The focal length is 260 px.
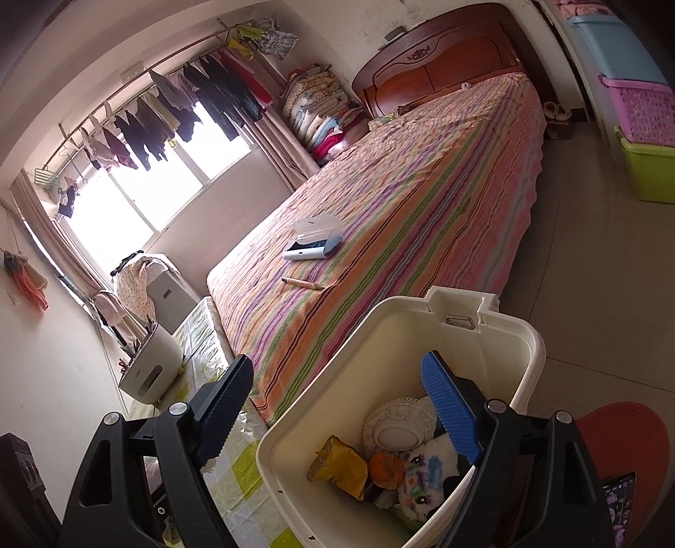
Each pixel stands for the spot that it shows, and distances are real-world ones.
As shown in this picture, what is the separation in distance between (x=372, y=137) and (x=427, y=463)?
1840 millimetres

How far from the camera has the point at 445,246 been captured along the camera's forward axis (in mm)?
454

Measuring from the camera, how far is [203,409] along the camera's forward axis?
0.234ft

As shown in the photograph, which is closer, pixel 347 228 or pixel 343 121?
pixel 347 228

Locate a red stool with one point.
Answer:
[625, 447]

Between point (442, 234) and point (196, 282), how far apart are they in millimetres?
2647

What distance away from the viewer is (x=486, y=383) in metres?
0.223

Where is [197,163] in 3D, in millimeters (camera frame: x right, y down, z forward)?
(-1563, -1380, 2358)

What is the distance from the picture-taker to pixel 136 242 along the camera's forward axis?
6.859 feet

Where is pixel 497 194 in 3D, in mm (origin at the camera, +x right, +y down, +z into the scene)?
(413, -238, 547)

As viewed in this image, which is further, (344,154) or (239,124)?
(239,124)

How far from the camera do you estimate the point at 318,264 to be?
433 millimetres

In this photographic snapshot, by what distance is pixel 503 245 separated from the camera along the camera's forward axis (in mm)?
569

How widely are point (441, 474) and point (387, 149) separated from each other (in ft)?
3.291

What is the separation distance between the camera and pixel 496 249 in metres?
0.548

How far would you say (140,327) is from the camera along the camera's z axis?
1.493 metres

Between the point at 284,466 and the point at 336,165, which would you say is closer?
the point at 284,466

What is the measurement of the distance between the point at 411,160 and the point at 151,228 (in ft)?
8.740

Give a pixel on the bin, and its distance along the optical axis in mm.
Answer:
[397, 337], 261 mm

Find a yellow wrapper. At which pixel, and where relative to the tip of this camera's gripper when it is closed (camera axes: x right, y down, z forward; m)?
[338, 464], offset (-0.001, 0.142, 0.088)
